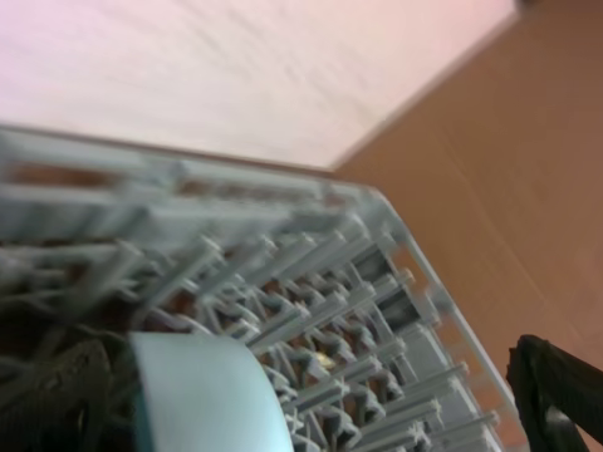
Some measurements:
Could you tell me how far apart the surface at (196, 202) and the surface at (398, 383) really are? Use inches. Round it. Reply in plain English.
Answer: The real-world distance between the surface at (196, 202) and the surface at (398, 383) is approximately 12 inches.
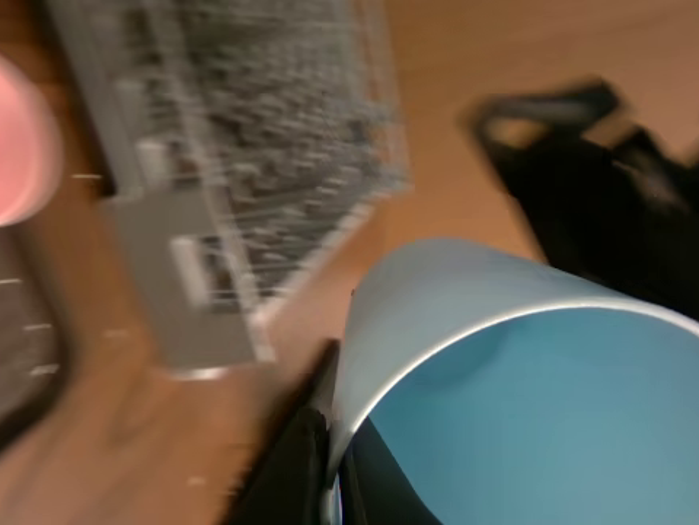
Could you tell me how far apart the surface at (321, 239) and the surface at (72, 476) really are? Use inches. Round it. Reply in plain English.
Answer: The real-world distance between the surface at (321, 239) and the surface at (72, 476) is approximately 14 inches.
